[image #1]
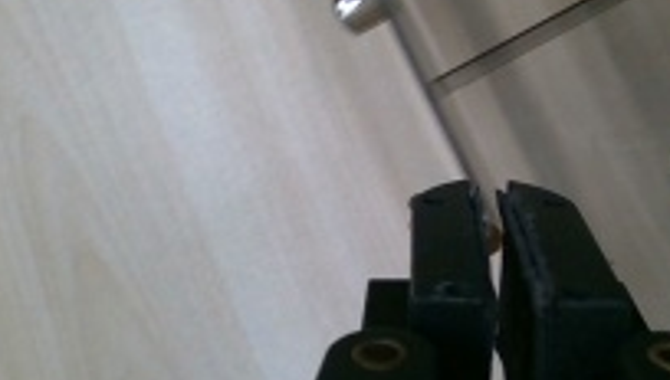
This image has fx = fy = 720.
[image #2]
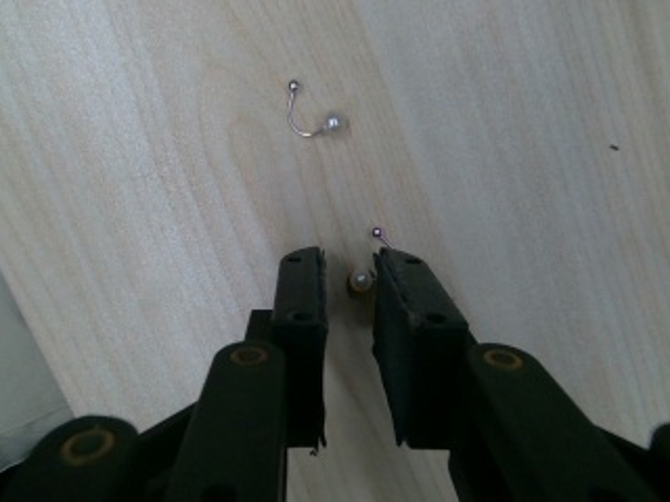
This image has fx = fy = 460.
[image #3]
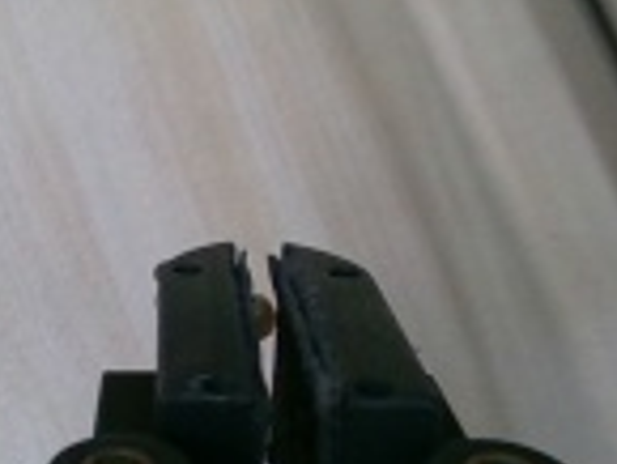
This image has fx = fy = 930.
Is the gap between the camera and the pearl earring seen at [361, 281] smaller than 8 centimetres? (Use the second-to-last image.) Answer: No
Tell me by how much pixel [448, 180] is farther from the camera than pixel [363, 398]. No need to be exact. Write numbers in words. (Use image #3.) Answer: Ten centimetres
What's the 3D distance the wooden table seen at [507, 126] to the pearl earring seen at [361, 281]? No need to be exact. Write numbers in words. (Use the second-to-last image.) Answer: Five centimetres
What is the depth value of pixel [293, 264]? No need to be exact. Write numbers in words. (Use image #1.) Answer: Twenty centimetres
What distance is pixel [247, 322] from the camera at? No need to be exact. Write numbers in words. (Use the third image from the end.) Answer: Twenty centimetres
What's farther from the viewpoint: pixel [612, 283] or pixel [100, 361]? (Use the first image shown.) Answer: Pixel [100, 361]
